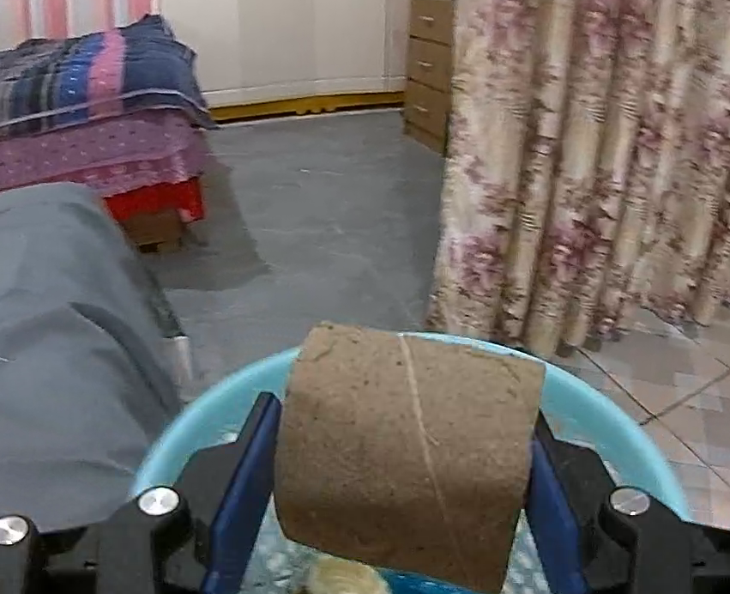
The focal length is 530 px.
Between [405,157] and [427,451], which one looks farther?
[405,157]

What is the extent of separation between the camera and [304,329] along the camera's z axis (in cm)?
115.8

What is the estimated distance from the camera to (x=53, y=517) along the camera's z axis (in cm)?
20.4

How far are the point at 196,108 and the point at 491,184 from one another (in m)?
0.781

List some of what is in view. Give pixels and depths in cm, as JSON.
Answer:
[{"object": "floral curtain", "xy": [605, 129], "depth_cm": 76.2}, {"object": "brown cardboard roll", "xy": [407, 455], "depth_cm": 10.6}, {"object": "light blue trash basket", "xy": [647, 472], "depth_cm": 21.8}]

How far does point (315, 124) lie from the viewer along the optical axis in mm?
2500

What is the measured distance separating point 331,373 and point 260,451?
24 mm

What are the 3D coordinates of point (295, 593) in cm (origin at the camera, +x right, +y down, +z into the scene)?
(-5.3, 21.8, 34.2)

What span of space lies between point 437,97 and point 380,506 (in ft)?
7.077

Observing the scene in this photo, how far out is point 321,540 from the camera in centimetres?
11.8

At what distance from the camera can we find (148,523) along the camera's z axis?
0.234 ft

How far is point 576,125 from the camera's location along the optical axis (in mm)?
741

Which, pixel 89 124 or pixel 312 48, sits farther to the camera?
pixel 312 48

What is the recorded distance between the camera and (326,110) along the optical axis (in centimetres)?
272.3

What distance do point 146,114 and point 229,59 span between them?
147.0 centimetres

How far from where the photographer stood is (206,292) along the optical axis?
50.02 inches

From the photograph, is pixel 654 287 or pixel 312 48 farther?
pixel 312 48

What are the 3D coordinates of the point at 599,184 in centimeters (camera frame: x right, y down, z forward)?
(39.4, -18.5, 81.6)
